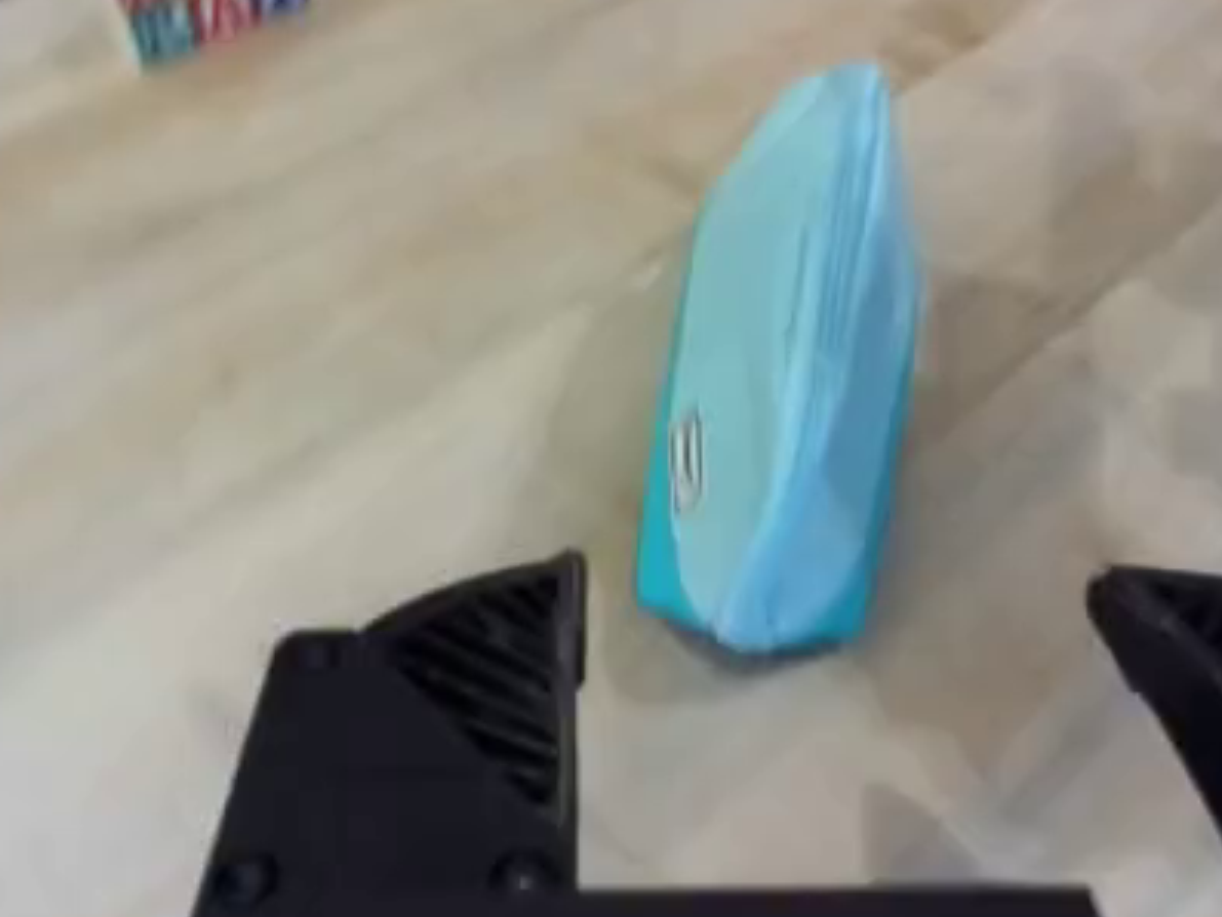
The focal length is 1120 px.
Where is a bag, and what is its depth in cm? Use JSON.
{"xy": [783, 420], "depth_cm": 30.5}
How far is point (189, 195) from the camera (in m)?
0.452
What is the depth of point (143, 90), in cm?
48.1
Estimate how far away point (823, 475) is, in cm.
31.8
